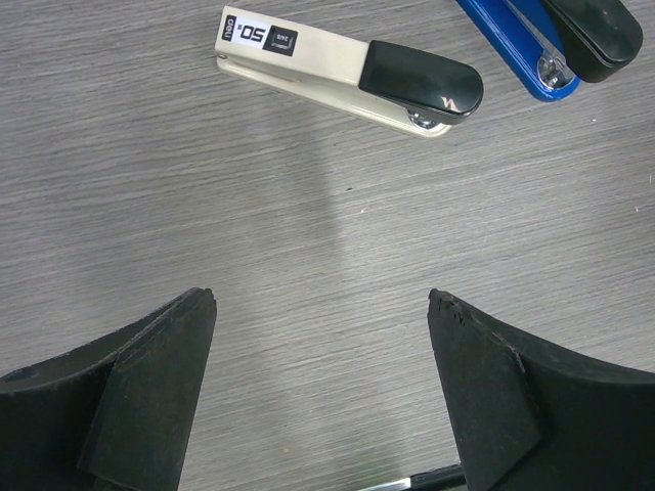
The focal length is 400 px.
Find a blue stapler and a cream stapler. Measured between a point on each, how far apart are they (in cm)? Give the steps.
Blue stapler: pixel (558, 43), depth ≈ 21.9 cm
Cream stapler: pixel (417, 92), depth ≈ 20.4 cm
Difference in the image plane ≈ 8.8 cm
Depth difference = 21.9 − 20.4 = 1.5 cm
Straight-line distance = √(difference in the image plane² + depth difference²) = √(8.8² + 1.5²) = 8.9 cm
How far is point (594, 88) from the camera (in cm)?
27.1
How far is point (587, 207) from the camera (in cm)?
28.7
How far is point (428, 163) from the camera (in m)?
0.269
